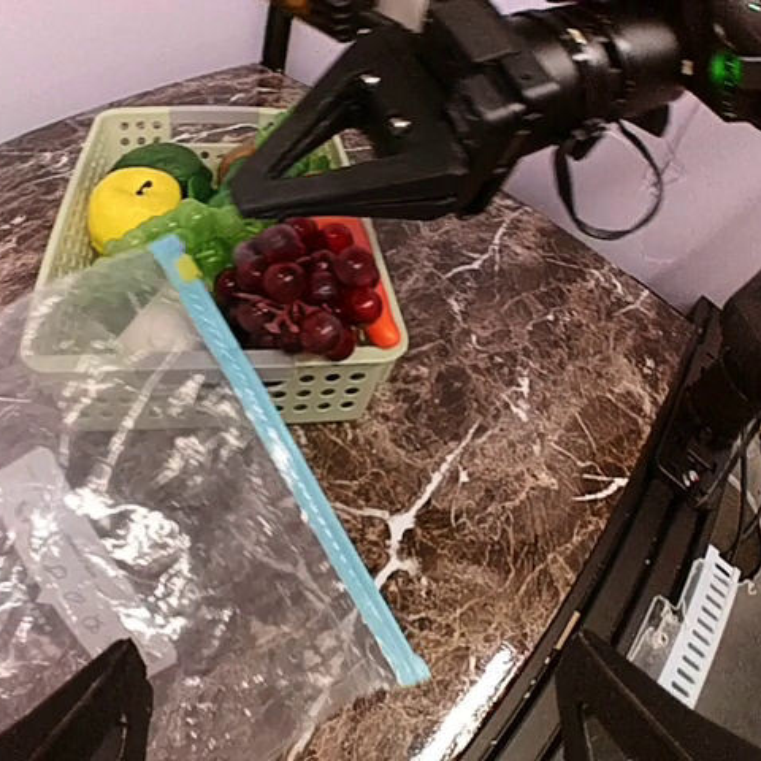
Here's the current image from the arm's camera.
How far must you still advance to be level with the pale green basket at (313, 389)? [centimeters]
22
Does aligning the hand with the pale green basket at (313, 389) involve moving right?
No
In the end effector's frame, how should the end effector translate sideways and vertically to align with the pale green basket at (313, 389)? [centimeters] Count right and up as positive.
-2, -4
